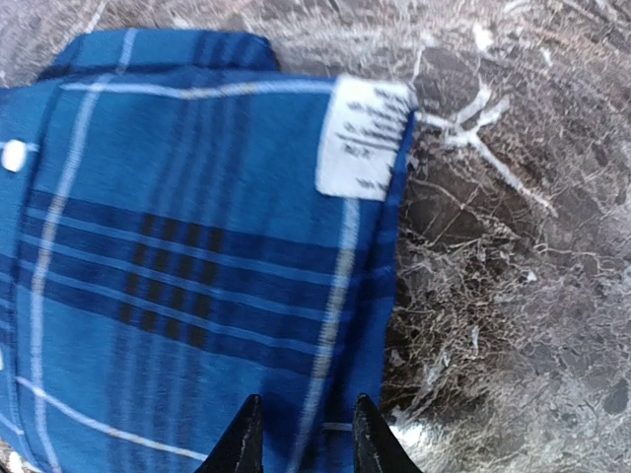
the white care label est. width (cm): 2.3
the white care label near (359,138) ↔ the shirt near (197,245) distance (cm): 5.7
